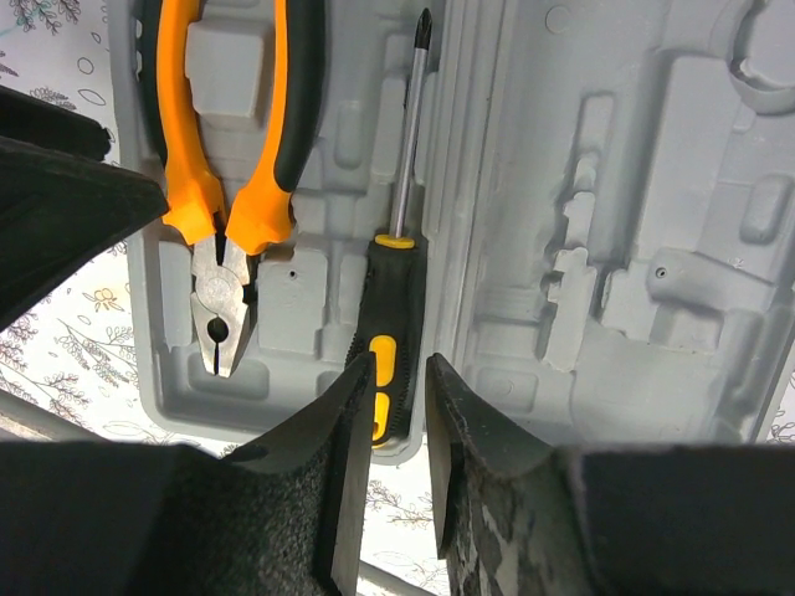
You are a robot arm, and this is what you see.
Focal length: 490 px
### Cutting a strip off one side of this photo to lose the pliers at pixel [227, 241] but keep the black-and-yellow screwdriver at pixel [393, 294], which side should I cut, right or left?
Left.

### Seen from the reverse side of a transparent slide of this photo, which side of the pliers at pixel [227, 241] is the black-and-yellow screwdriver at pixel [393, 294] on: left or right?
Left.

